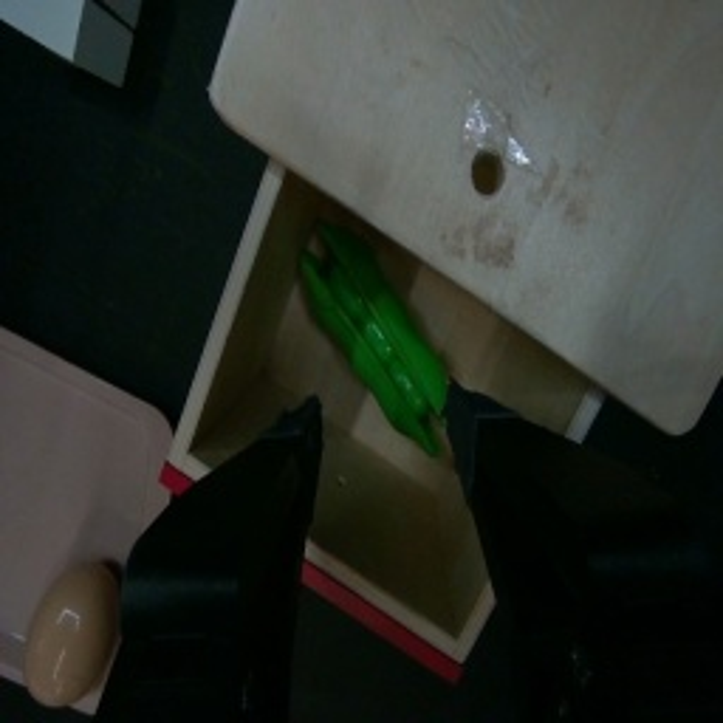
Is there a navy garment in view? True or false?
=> False.
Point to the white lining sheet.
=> No white lining sheet visible.
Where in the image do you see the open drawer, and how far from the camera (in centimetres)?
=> <286, 371>, 23.7 centimeters
